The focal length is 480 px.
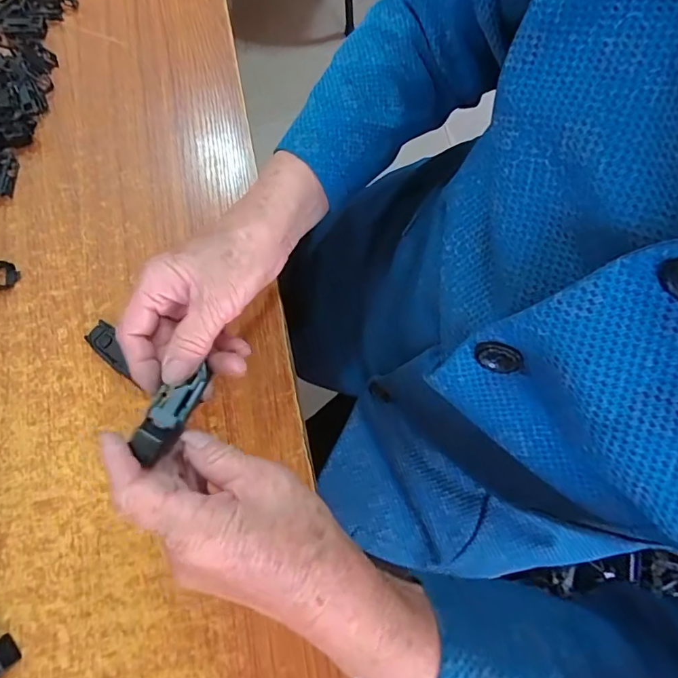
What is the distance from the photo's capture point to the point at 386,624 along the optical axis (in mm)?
238

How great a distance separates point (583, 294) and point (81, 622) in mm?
358

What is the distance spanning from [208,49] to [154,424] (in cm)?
36.3

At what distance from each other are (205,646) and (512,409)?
0.815 ft

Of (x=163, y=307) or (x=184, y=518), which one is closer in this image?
(x=184, y=518)

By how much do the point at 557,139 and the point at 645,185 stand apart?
39 millimetres

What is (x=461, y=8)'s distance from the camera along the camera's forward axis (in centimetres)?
28.5

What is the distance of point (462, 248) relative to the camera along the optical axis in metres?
0.29

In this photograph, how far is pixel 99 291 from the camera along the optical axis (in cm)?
36.3

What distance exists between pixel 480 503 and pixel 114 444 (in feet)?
1.00

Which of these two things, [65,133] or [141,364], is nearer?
[141,364]

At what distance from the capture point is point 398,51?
12.46 inches

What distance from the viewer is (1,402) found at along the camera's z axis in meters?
0.34

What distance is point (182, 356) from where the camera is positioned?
27.0 cm

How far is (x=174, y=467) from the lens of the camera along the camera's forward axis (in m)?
0.28

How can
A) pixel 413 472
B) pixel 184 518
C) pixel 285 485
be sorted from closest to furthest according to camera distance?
pixel 184 518 → pixel 285 485 → pixel 413 472

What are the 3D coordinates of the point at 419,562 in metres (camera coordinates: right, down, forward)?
(0.061, 0.188, 0.468)

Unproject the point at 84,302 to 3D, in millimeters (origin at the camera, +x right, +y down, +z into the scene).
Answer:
(-210, -30, 360)

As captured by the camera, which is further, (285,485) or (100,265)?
(100,265)

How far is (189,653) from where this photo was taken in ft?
1.09

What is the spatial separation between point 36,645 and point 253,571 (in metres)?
0.21

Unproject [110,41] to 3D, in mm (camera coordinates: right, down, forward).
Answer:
(-227, -295, 404)

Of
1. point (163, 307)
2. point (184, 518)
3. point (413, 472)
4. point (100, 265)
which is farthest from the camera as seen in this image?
point (413, 472)
